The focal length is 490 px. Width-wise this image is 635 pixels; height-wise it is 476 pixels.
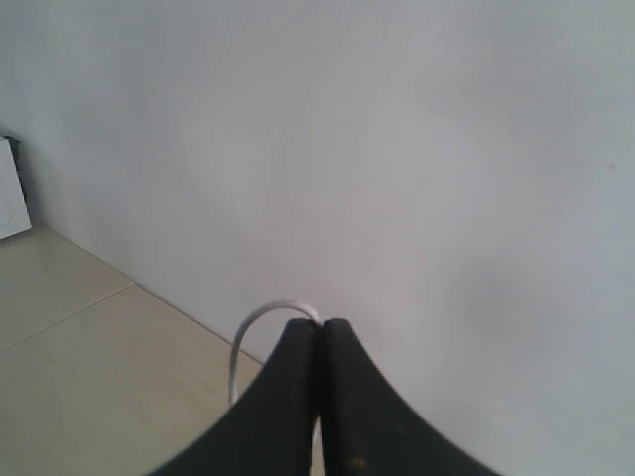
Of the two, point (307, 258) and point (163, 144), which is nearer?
point (307, 258)

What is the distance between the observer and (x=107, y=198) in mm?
1076

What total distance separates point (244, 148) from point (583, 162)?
1.493 ft

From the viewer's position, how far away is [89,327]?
1.007 m

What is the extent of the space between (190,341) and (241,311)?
0.146m

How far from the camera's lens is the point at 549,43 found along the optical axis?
43.1 centimetres

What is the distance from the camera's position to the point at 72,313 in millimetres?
1043

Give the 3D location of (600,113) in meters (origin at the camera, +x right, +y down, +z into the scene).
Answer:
(0.246, -0.092, 0.427)

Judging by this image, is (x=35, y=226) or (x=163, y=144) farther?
(x=35, y=226)

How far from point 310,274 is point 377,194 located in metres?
0.202

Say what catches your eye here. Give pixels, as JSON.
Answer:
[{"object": "cable", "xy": [258, 313]}]

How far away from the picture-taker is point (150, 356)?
3.097 feet

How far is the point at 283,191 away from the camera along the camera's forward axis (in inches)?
28.29

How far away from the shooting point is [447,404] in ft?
2.207

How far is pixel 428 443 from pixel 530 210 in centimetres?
47.5

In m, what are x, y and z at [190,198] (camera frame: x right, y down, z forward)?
(-0.226, -0.037, 0.877)

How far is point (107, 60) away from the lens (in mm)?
868

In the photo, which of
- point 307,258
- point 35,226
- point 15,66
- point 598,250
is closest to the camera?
point 598,250
